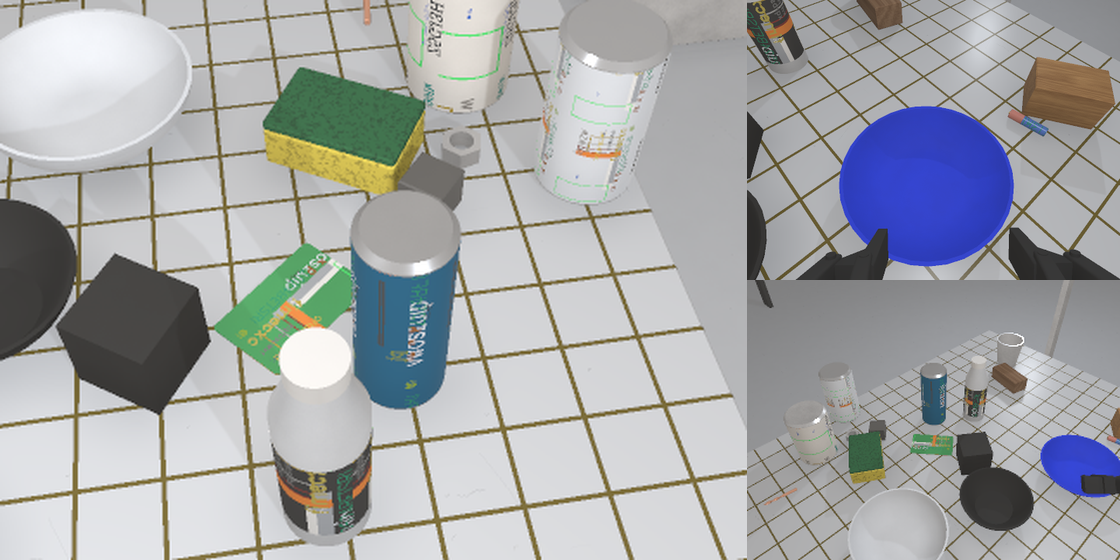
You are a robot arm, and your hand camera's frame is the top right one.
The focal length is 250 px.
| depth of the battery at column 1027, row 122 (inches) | 10.9 |
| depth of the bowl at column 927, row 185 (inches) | 9.3 |
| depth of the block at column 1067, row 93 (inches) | 10.0 |
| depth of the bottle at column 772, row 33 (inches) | 10.7 |
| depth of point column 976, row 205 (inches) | 8.8 |
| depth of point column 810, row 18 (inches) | 15.1 |
